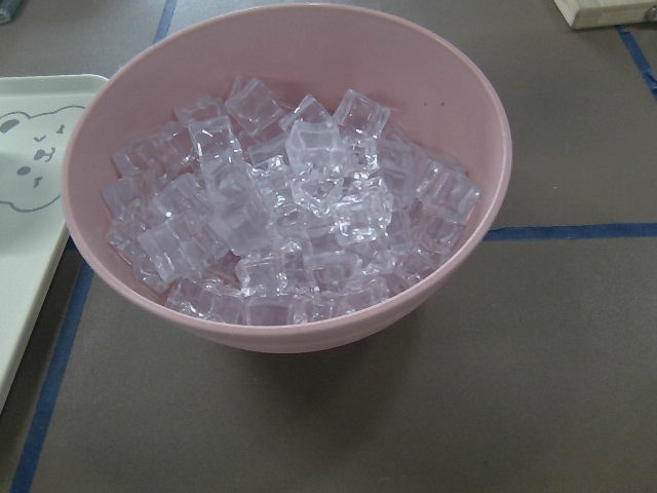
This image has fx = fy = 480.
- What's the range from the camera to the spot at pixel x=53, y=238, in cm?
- 30.8 centimetres
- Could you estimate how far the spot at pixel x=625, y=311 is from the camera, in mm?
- 266 millimetres
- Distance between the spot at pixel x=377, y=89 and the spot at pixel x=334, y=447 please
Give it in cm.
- 19.8 centimetres
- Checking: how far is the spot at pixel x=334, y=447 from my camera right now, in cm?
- 23.5 centimetres
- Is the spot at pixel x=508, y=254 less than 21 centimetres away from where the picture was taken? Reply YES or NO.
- NO
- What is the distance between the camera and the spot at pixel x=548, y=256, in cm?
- 28.7 centimetres
